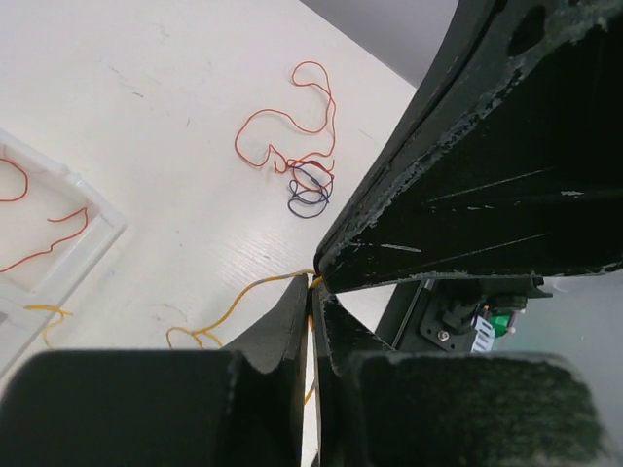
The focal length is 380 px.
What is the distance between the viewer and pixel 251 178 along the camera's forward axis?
490 millimetres

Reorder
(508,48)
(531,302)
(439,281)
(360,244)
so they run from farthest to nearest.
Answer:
(531,302)
(439,281)
(360,244)
(508,48)

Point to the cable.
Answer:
(234, 306)

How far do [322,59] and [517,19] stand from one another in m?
0.540

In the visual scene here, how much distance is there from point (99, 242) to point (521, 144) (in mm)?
401

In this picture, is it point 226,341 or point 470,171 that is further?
point 226,341

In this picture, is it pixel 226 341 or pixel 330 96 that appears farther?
pixel 330 96

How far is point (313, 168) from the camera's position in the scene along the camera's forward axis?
0.523 m

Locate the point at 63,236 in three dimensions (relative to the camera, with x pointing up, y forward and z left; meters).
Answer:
(0.003, 0.399, 0.264)

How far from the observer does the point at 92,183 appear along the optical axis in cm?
42.8

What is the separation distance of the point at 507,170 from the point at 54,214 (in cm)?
44.6

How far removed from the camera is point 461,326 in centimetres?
52.2

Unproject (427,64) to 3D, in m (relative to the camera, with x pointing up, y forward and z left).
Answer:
(0.293, 0.635, -0.191)

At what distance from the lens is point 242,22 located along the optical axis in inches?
21.54

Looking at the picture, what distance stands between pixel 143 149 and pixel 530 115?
452 millimetres

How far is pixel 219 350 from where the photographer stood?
0.034 metres

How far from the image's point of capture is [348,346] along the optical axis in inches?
3.13

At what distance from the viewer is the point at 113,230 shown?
0.398 metres
